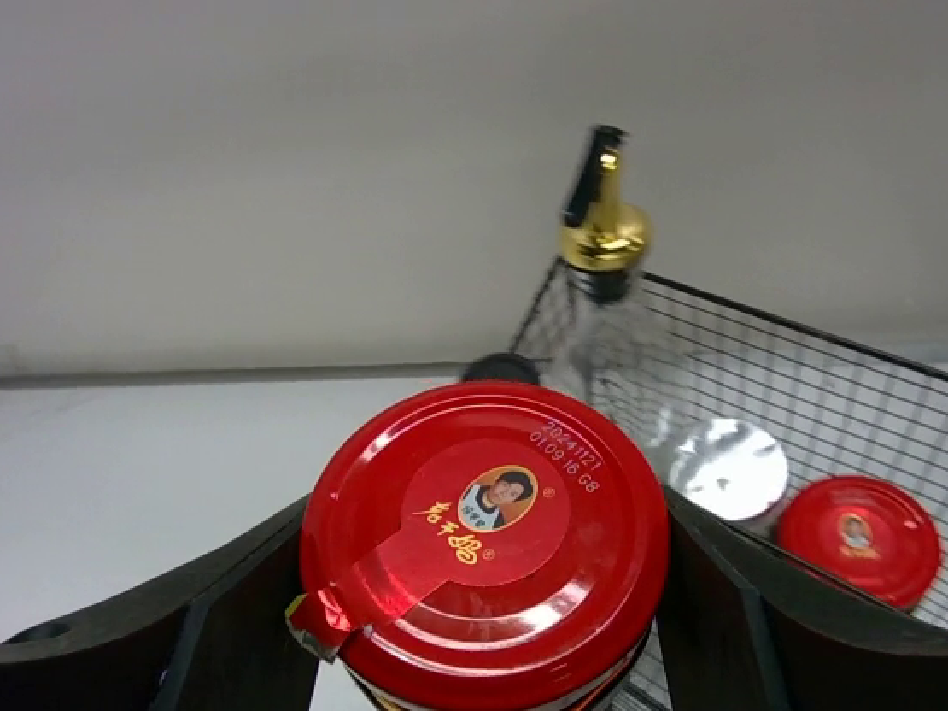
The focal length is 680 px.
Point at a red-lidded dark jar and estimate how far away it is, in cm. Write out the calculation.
Position in the image: (485, 534)
Endpoints: (305, 521), (638, 651)
Apparent span = √((638 - 305)² + (651 - 521)²) = 357 px
Real span ≈ 5.9 cm
Distance = focal length · real span / apparent span = 680 · 5.9 / 357 = 11.2 cm
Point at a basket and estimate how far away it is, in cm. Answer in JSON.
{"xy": [846, 405], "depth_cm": 54.6}
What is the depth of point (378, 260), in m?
0.587
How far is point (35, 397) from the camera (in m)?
0.755
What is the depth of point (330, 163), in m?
0.517
